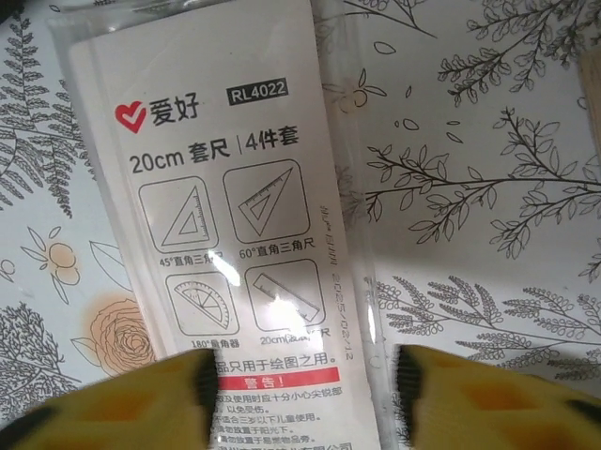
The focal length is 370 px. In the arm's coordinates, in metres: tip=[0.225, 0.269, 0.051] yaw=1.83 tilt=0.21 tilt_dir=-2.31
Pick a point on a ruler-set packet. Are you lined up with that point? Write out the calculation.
Ruler-set packet: at (226, 216)
Where the gripper would land: (317, 305)
Offset right in the picture ≈ -0.029 m
Offset up in the picture ≈ 0.031 m
Picture right, in the arm's axes = (cos(yaw), sin(yaw)) = (cos(1.83), sin(1.83)) = (-0.256, 0.967)
Picture up, in the arm's axes = (-sin(yaw), cos(yaw)) = (-0.967, -0.256)
Move = offset right × picture right + offset up × picture up = -0.029 × (-0.256, 0.967) + 0.031 × (-0.967, -0.256) = (-0.023, -0.036) m
Goal = tip + move = (0.225, 0.269) + (-0.023, -0.036) = (0.202, 0.233) m
Distance to move = √((-0.023)² + (-0.036)²) = 0.043 m
Lined up (within 0.02 m)? 0.043 ≥ 0.02, so no
